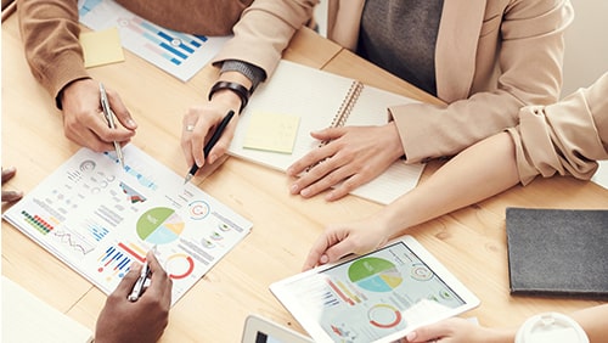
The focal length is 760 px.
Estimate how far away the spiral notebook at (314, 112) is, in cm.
141.3
